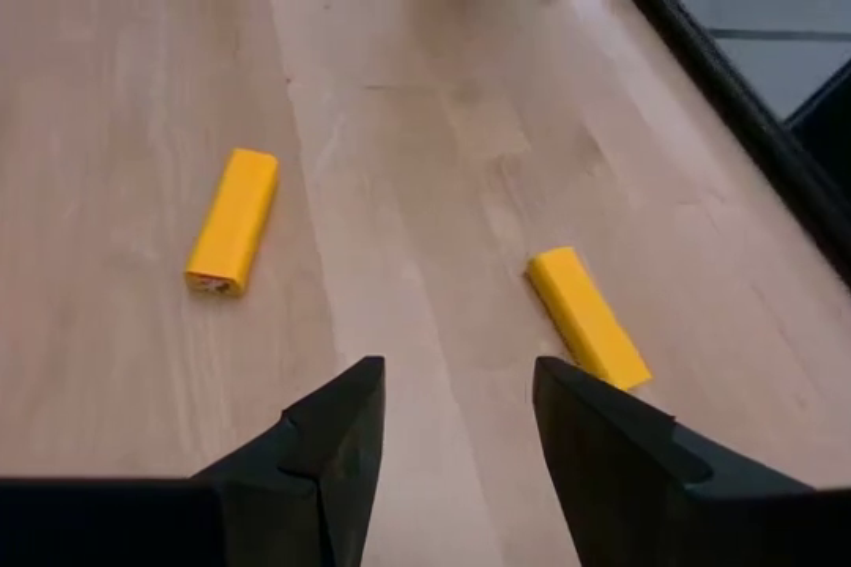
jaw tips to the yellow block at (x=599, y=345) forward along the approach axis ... 11 cm
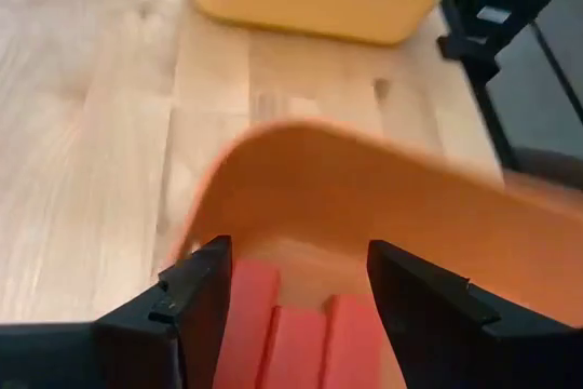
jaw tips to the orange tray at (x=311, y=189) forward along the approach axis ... 5 cm
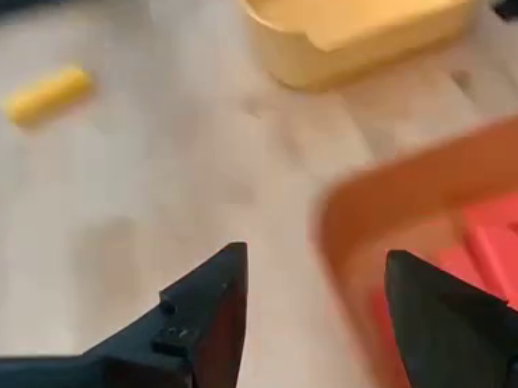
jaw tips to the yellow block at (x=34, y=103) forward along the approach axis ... 28 cm
